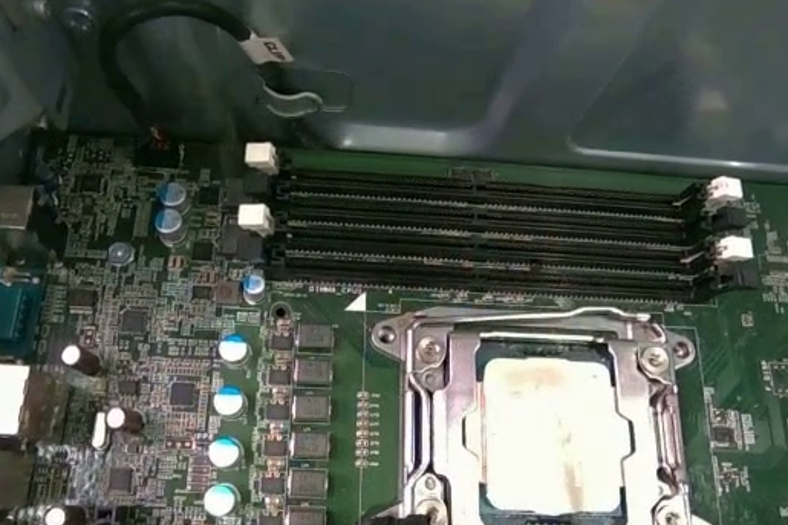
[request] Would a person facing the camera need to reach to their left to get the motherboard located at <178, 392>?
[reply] No
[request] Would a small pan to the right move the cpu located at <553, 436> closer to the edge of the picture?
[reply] No
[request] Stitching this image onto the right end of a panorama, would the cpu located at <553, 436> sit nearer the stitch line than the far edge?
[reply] No
